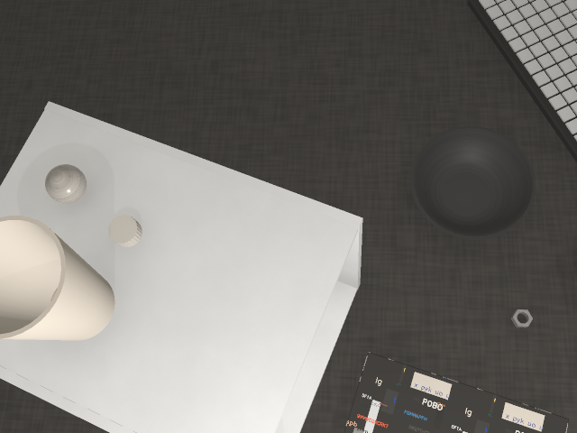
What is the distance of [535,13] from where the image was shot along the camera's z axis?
81.9 centimetres

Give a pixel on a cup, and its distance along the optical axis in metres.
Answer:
(38, 284), 0.479 metres

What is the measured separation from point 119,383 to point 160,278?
87 millimetres

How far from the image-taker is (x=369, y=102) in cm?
82.0

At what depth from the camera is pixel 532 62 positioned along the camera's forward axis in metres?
0.79

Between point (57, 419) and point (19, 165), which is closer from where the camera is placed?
point (19, 165)

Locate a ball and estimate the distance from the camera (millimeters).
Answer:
[65, 183], 499 millimeters

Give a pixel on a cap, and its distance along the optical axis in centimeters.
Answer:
(124, 231), 50.0 centimeters

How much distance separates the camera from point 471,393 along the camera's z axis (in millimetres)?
628

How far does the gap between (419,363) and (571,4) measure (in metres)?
0.51

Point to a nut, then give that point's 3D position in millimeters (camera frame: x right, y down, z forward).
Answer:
(517, 322), at (263, 121, 704)

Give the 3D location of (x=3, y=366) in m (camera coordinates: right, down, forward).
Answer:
(-0.227, 0.120, 0.490)

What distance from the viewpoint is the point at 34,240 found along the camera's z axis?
0.43m

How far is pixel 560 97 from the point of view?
776mm

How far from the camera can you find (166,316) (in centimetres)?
48.8

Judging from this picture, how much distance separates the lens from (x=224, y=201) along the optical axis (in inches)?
20.20

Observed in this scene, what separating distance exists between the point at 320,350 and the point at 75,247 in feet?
1.07

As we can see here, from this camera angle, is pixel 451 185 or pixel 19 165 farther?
pixel 451 185

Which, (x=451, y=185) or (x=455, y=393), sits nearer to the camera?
(x=455, y=393)

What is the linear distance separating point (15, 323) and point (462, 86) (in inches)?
24.35

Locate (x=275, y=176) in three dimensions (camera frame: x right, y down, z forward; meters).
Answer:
(-0.017, -0.052, 0.801)
